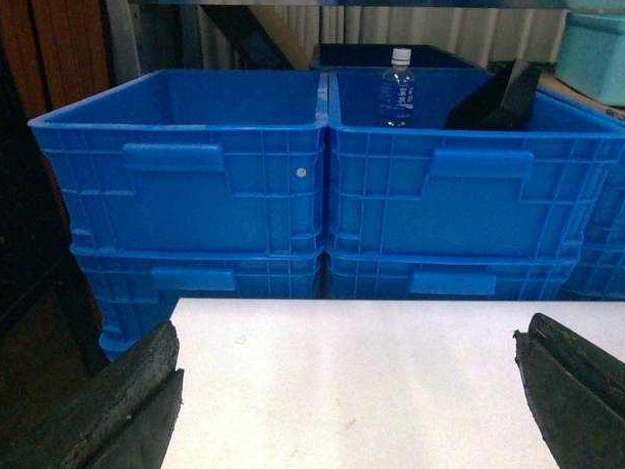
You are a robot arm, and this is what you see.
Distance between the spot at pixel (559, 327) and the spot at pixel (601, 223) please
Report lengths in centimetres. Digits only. 52.4
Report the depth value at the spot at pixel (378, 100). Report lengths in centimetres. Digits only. 78.7
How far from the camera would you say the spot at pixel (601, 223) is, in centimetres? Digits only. 51.3
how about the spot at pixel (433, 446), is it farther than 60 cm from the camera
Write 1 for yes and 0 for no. 0
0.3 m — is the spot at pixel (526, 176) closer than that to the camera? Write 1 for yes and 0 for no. 0
